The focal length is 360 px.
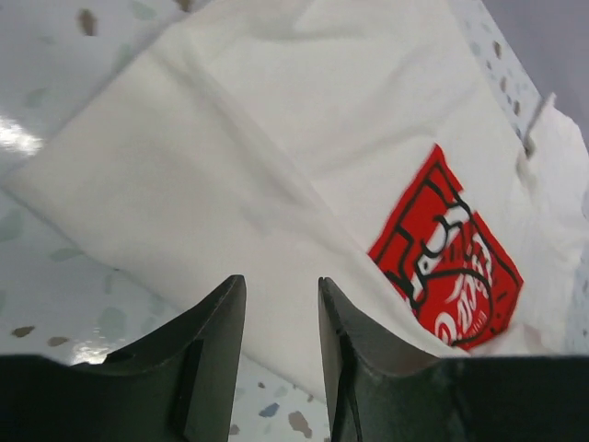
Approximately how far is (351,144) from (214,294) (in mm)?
206

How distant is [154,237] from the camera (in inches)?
8.27

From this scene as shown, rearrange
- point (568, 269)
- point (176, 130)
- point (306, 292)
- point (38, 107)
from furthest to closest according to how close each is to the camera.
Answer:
point (568, 269)
point (306, 292)
point (176, 130)
point (38, 107)

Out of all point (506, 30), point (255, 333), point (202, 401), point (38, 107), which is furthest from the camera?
point (506, 30)

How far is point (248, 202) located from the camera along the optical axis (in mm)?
243

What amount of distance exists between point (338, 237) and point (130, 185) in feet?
0.510

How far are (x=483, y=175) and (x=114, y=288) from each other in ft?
1.250

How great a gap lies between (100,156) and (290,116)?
127 mm

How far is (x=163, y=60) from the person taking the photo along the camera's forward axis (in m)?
0.211

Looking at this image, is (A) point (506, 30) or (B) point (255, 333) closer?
(B) point (255, 333)

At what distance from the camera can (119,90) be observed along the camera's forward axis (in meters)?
0.198

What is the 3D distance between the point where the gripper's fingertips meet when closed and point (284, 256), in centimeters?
11.1

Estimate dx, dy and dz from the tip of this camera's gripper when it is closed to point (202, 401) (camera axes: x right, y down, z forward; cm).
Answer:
(-1.4, 1.5, -6.9)

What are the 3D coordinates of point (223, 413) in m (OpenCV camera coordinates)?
(-0.022, 0.055, 0.102)

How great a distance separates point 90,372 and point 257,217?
20.7 centimetres

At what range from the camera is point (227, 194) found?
0.234m

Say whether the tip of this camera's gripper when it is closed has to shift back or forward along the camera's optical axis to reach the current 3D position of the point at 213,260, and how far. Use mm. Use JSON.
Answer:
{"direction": "forward", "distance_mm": 82}

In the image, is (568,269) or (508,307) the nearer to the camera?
(508,307)

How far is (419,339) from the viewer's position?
0.344 m

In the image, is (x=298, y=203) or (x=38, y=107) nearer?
(x=38, y=107)

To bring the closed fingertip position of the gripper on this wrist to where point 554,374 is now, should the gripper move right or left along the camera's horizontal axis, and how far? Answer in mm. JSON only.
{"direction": "right", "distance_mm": 32}

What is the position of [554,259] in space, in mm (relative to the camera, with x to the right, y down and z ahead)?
(365, 51, 510)

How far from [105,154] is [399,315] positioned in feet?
0.881

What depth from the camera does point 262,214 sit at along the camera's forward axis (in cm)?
24.9

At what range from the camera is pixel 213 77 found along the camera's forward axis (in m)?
0.227

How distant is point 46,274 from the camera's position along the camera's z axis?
18.2 cm

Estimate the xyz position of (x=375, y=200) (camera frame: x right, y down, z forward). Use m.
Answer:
(0.065, -0.020, 0.308)
